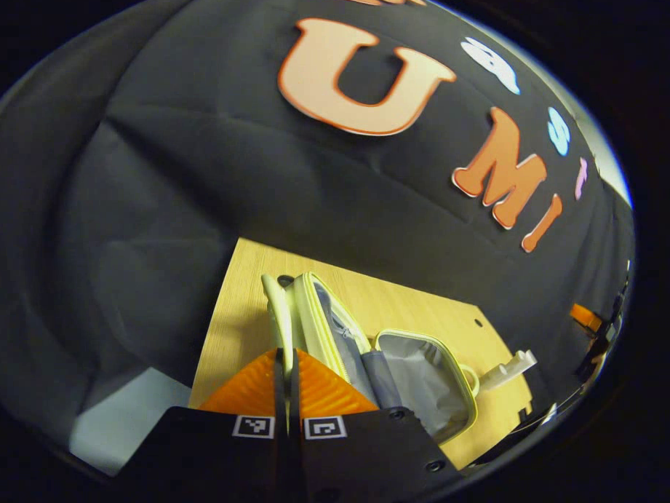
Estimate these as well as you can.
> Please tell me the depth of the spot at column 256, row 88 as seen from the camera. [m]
0.329 metres
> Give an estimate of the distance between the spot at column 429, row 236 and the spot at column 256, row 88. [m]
0.565 metres
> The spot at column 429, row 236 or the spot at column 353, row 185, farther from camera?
The spot at column 429, row 236
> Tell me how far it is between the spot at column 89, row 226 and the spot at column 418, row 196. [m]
0.759 metres
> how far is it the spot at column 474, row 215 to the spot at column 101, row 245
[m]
0.929 metres
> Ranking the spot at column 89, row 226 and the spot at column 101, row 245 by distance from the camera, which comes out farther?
The spot at column 101, row 245
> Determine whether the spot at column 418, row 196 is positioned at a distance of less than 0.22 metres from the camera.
No
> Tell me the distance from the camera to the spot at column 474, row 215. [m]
0.543 metres
